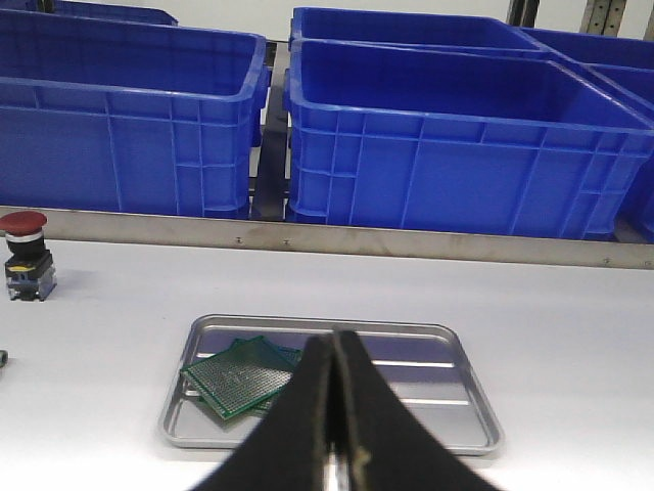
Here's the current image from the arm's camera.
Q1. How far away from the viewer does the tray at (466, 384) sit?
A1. 41.5 cm

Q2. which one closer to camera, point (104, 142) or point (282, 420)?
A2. Point (282, 420)

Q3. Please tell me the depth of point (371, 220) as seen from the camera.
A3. 62.0 cm

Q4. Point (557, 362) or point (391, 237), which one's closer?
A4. Point (557, 362)

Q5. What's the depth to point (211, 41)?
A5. 78.7 cm

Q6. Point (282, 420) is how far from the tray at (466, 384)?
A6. 37.1 cm

